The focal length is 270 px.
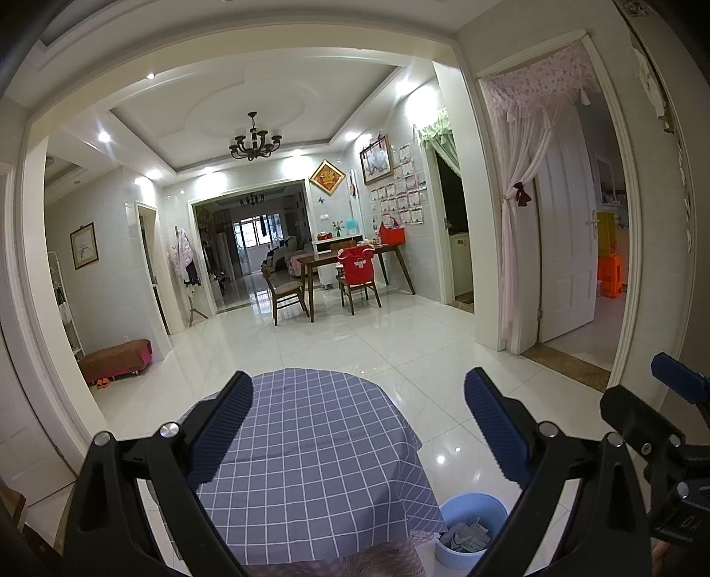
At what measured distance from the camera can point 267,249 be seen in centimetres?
516.4

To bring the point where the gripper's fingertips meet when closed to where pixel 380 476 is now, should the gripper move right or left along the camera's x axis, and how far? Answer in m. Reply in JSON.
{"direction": "right", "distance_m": 0.035}

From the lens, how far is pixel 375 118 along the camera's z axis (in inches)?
122.83

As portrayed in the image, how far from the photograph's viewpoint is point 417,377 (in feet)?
5.791

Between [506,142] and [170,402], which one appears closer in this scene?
[506,142]

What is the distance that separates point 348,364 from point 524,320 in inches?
54.26

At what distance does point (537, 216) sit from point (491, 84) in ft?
3.113

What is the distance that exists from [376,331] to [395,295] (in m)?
1.134

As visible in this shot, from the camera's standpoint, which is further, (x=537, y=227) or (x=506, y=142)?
(x=537, y=227)

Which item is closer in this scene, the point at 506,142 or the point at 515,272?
the point at 506,142

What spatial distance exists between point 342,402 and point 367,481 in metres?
0.228

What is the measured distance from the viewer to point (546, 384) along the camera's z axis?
4.345ft

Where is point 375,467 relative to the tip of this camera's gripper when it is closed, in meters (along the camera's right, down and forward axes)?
(0.029, 0.238, 0.244)

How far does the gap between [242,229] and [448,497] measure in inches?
209.19

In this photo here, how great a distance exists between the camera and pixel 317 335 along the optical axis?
2785mm

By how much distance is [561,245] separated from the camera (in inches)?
62.38

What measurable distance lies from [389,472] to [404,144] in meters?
3.272

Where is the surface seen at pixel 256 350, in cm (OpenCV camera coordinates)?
(-102.7, 55.6, 260.6)

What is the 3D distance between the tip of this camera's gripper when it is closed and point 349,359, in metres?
2.108

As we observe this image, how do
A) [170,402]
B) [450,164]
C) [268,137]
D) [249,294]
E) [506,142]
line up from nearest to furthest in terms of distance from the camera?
[506,142] < [170,402] < [450,164] < [268,137] < [249,294]

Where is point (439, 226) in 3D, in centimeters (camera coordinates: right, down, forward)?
(88.8, -75.6, 281.3)

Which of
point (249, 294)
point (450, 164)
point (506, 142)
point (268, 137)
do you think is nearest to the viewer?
point (506, 142)

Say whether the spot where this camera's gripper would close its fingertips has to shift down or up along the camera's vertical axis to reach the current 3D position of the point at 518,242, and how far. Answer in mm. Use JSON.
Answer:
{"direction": "up", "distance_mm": 380}

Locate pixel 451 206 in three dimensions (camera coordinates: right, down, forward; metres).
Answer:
(1.063, -1.011, 2.843)

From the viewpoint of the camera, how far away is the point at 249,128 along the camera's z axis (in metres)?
2.884

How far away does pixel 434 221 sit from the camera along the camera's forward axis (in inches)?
110.30

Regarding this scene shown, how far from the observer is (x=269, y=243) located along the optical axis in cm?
516.4
